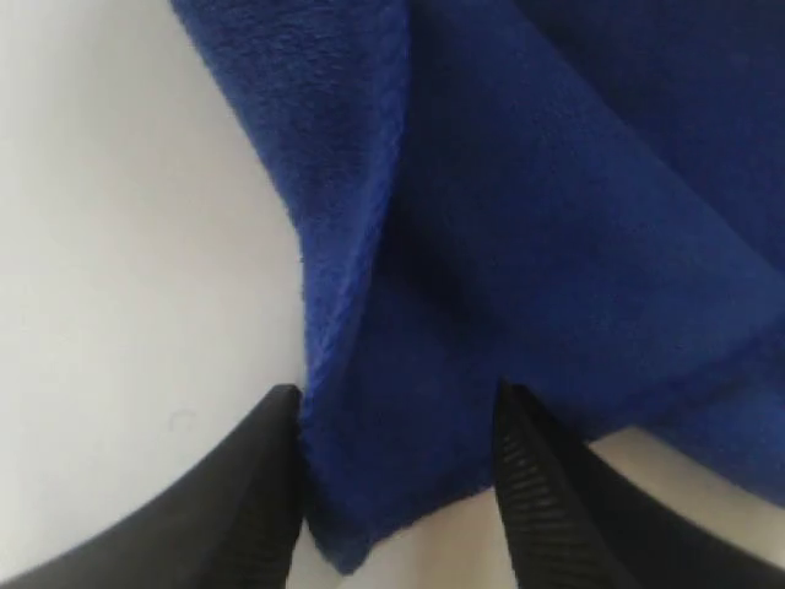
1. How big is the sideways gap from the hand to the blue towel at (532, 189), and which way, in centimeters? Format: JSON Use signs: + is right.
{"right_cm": 2.8}
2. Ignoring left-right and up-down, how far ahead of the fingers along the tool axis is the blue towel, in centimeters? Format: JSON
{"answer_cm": 2.4}
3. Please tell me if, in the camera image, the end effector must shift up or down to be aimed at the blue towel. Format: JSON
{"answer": "up"}
